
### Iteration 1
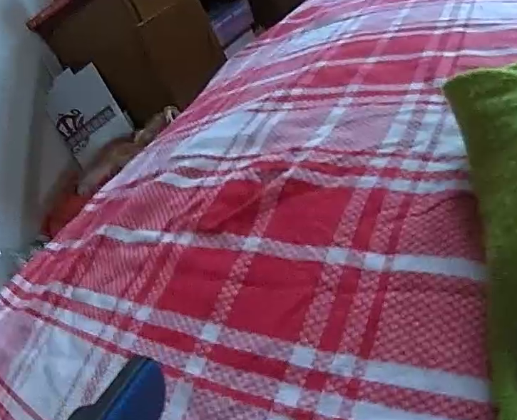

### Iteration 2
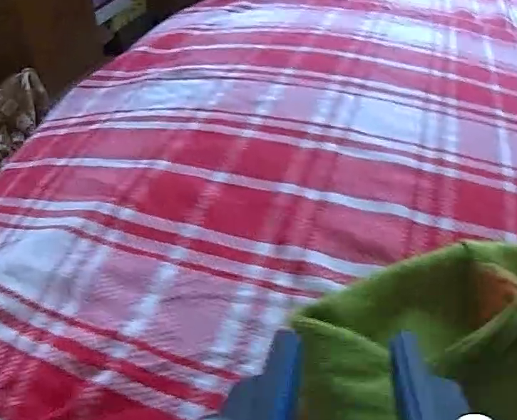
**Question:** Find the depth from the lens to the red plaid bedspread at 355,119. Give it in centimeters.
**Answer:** 27.6 centimeters

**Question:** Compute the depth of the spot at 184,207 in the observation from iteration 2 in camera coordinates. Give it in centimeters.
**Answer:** 22.8 centimeters

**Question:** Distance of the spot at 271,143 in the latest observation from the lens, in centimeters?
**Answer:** 26.1 centimeters

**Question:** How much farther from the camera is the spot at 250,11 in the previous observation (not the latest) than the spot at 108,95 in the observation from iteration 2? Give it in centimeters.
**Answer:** 145.9 centimeters

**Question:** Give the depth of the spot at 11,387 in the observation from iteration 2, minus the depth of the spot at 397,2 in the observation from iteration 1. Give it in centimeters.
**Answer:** -19.9 centimeters

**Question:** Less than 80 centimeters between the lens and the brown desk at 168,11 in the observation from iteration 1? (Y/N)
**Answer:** N

